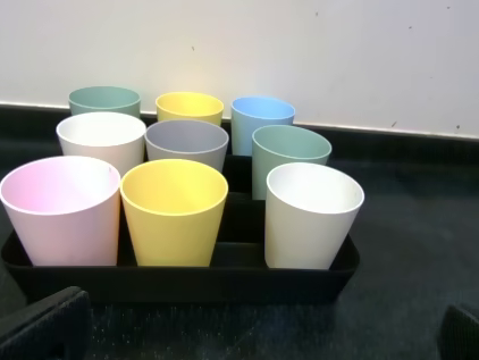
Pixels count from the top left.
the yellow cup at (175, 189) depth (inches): 11
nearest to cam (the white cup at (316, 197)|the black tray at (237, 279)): black tray
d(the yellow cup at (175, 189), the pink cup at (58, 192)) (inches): 3
